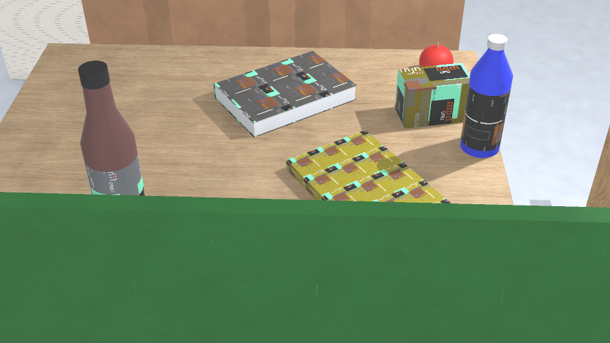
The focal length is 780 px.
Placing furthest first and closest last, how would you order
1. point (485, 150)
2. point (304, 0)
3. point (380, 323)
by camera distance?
1. point (304, 0)
2. point (485, 150)
3. point (380, 323)

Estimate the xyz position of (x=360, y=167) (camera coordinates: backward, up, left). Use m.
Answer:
(-1.289, 0.007, -0.092)

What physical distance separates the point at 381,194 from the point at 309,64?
393mm

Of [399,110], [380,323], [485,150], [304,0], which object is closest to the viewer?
[380,323]

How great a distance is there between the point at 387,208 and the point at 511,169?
1723mm

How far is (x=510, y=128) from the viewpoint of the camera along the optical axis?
2484 millimetres

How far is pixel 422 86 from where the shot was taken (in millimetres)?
1360

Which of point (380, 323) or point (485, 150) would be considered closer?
point (380, 323)

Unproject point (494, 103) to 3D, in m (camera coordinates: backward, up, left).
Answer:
(-1.267, 0.110, -0.309)

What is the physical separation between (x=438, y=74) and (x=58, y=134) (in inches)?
27.10

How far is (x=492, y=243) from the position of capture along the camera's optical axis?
2.279ft

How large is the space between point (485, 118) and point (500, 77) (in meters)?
0.077

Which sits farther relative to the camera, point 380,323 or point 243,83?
point 243,83

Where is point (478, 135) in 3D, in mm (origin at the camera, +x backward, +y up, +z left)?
(-1311, 61, -292)

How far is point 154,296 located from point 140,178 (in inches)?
7.50

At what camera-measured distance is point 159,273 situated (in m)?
0.739

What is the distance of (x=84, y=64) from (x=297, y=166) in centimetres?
53.1

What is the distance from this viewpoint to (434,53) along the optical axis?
1499 mm

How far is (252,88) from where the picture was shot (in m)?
1.454

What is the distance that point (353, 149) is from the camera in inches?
52.24

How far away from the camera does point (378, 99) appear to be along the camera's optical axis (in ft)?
4.860

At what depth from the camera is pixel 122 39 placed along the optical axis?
6.420 ft

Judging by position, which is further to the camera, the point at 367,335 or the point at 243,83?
the point at 243,83
